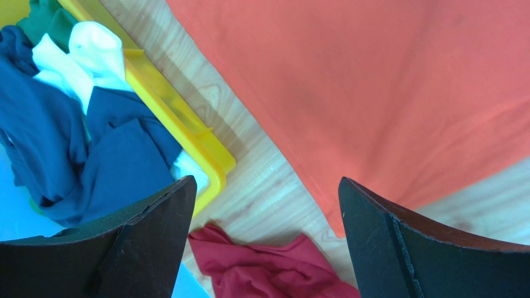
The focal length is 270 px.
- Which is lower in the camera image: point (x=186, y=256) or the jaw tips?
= point (x=186, y=256)
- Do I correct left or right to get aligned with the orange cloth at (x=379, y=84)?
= right
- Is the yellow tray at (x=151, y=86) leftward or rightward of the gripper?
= left
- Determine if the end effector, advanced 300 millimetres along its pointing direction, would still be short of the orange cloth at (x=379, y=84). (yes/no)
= no
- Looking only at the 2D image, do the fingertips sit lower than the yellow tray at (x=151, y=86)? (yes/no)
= yes
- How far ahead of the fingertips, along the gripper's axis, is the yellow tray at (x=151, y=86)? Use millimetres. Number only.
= 159
